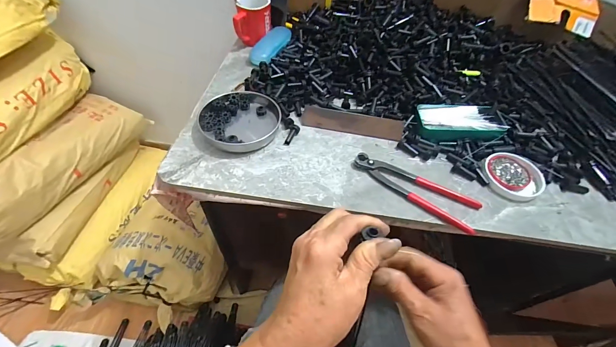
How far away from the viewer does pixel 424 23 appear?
675 mm

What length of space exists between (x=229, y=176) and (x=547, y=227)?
0.495 metres

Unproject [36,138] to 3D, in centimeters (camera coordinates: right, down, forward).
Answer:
(-83.6, -10.9, 88.5)

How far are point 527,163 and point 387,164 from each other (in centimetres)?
24.5

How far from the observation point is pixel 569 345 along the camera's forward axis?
109.3cm

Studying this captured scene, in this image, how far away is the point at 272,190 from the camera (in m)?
0.444

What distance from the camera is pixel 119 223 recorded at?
3.737 feet

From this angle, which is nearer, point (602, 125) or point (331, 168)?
point (331, 168)

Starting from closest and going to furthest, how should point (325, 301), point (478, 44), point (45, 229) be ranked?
point (325, 301)
point (478, 44)
point (45, 229)

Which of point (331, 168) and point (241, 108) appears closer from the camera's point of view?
point (331, 168)

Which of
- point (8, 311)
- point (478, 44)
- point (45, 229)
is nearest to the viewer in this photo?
point (478, 44)

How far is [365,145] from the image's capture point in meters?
0.517

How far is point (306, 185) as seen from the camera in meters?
0.452

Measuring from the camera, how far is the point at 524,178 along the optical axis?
1.562 ft

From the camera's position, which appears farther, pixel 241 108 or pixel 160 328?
pixel 160 328

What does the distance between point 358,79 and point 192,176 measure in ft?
1.251

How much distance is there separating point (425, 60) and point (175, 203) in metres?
0.572

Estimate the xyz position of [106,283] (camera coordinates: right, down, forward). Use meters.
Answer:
(-0.662, 0.362, 0.946)

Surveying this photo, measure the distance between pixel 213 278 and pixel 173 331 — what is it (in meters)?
0.189

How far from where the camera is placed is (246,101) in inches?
22.09

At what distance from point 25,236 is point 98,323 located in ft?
1.375

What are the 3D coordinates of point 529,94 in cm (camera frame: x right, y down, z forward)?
(47.1, -16.9, 61.2)

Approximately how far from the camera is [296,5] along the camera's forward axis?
0.813 m
